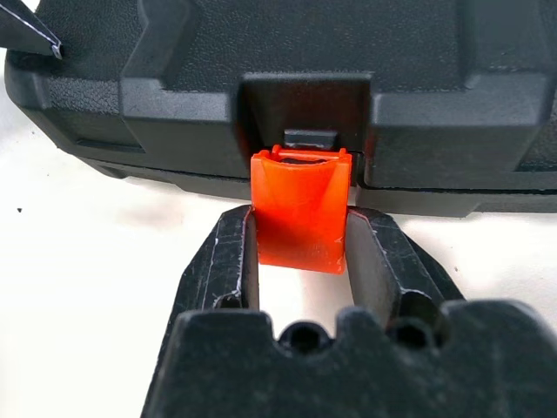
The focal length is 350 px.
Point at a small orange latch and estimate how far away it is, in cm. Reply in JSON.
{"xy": [300, 187], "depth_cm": 9.9}
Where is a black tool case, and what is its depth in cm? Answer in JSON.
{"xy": [167, 91], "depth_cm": 10.1}
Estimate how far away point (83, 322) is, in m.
0.14
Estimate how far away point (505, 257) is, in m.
0.12
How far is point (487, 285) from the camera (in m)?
0.12
